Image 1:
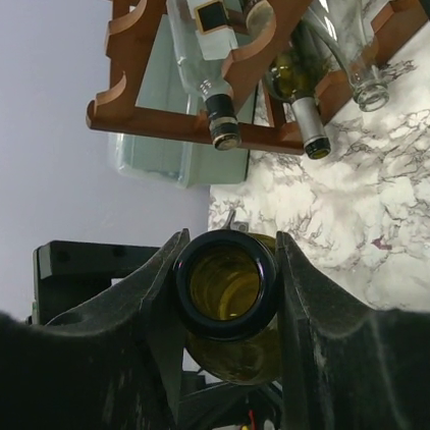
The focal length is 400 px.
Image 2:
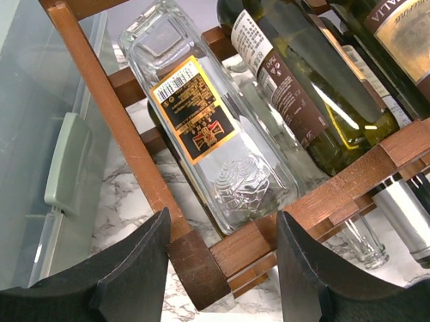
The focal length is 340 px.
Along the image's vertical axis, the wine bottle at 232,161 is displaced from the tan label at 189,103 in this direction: down.
